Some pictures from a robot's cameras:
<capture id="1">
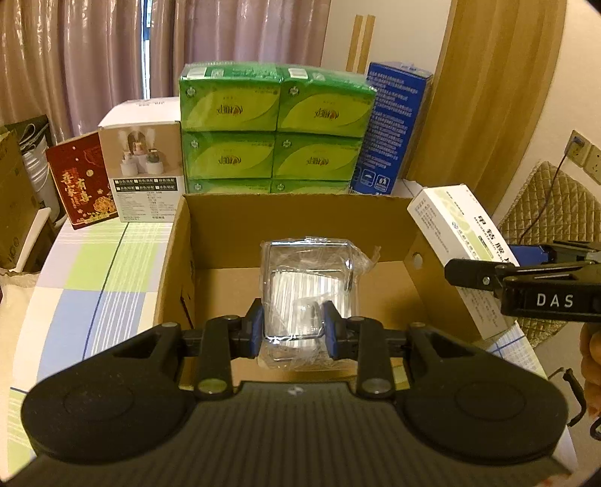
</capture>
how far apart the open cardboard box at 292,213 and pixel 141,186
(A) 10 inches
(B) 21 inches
A
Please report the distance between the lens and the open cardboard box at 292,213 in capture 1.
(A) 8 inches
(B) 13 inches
B
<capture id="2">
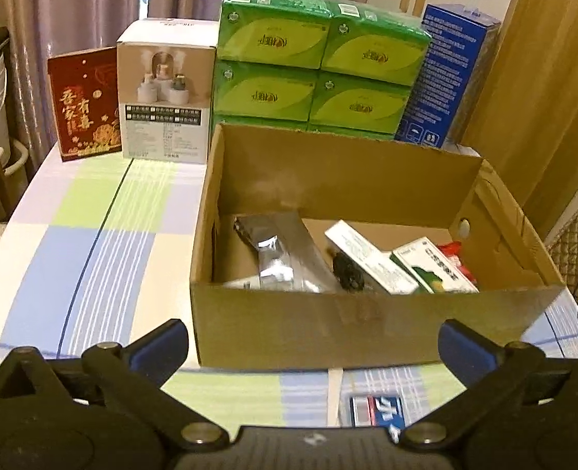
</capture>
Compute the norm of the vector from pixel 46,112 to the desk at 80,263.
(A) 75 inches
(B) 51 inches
B
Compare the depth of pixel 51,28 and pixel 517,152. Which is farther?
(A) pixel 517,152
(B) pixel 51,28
B
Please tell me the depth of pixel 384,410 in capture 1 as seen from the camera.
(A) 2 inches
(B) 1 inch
A
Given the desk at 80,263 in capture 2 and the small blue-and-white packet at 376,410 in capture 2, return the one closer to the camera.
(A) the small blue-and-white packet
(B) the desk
A
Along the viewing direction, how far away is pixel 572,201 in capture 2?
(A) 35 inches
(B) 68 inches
A
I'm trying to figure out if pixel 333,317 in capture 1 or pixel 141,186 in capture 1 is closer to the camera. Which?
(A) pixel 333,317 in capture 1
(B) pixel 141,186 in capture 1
A
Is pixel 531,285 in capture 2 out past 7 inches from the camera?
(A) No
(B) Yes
B
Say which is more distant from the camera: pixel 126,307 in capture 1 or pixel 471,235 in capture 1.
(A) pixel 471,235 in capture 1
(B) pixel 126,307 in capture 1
B
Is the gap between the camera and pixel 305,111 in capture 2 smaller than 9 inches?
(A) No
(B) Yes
A
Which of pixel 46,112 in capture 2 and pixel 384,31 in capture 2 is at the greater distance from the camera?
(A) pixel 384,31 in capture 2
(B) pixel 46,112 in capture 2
B
